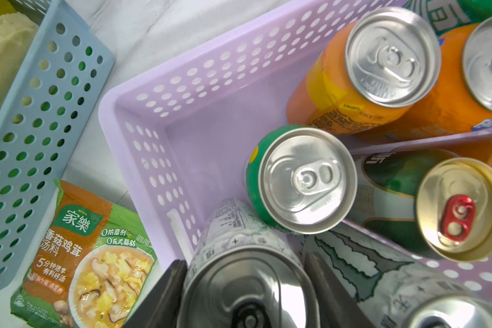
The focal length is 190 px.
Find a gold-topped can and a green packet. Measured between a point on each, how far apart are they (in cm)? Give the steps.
Gold-topped can: at (427, 200), depth ≈ 10.8 cm
Green packet: at (94, 260), depth ≈ 20.3 cm
Offset in the image plane ≈ 26.9 cm
Depth offset = 20.3 - 10.8 = 9.5 cm
Total distance = √(offset in the image plane² + depth offset²) = √(26.9² + 9.5²) = 28.5 cm
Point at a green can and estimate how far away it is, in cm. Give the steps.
Pixel: (299, 165)
Opposite edges: (295, 232), (305, 127)
Apparent span = √((305 - 295)² + (232 - 127)²) = 105 px
Actual span ≈ 5.4 cm
Distance = focal length · actual span / apparent span = 190 · 5.4 / 105 = 9.8 cm
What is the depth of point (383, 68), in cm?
10.8
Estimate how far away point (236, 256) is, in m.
0.070
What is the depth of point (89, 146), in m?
0.215
